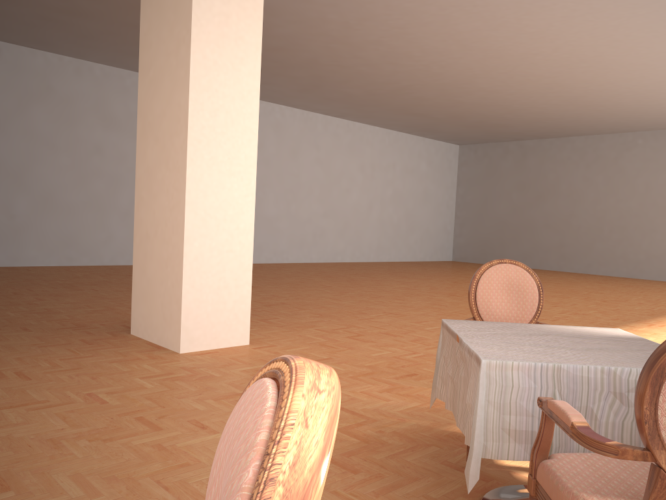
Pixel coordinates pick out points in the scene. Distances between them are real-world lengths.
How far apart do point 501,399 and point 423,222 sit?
17341 mm

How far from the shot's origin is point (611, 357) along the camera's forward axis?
6.24ft

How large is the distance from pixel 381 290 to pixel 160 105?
571 cm

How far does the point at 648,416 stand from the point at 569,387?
1.78 feet

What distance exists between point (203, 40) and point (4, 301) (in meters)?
4.15

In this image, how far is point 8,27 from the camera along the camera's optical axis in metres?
9.41

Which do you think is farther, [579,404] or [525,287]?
[525,287]

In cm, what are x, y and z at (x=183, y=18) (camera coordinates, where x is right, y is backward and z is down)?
(-115, -446, -184)

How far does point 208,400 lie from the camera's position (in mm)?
3399

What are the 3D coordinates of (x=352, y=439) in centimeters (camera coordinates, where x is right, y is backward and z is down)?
(10, -288, 91)

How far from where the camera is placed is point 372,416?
325cm

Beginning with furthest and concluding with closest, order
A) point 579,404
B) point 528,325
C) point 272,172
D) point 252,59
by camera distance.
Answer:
1. point 272,172
2. point 252,59
3. point 528,325
4. point 579,404

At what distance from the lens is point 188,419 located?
305cm

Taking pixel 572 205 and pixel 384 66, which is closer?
pixel 384 66

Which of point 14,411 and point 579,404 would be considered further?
point 14,411

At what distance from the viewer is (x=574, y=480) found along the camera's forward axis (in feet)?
4.96

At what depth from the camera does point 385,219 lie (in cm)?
1758

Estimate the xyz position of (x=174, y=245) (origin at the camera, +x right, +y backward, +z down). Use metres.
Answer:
(-1.26, -4.58, -0.09)

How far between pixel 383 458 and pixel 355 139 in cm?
1441

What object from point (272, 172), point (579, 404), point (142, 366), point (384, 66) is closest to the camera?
point (579, 404)

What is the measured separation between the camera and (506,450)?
1.77 meters

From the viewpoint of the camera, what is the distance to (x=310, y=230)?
50.9ft

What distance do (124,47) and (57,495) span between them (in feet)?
31.7
